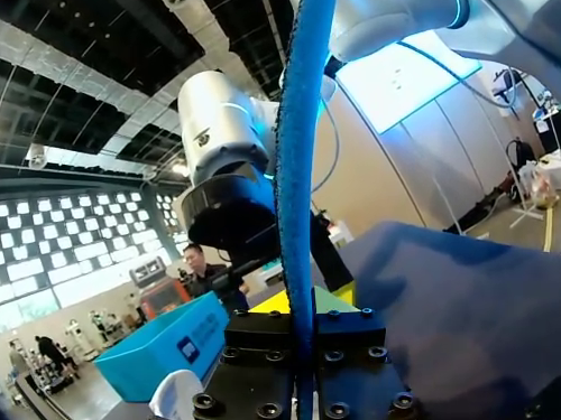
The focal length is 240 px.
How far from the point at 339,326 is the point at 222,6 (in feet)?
16.16

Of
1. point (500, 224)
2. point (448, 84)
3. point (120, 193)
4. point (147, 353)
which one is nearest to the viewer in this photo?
point (147, 353)

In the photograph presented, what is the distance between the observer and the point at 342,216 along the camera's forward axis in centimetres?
206.0

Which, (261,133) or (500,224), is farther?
(500,224)

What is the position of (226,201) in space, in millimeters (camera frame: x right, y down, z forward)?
(-39, -6, 168)

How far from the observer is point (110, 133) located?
14.845 feet

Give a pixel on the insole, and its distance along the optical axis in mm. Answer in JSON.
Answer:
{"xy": [305, 147], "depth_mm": 54}

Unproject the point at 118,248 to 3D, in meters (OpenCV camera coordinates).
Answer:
(-4.557, 1.111, 5.452)

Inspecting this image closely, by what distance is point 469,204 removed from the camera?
181.6 centimetres

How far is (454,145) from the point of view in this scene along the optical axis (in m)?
1.77

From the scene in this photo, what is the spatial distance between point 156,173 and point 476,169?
25.773ft

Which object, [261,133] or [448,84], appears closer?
[261,133]

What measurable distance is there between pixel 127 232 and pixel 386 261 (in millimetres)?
7182

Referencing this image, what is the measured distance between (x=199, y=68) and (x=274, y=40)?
182.3 centimetres

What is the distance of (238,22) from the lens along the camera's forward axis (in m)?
3.59

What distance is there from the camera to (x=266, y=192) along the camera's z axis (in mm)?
227

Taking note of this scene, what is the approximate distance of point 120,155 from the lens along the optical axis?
551.0 centimetres

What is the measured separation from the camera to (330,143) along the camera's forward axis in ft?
6.66
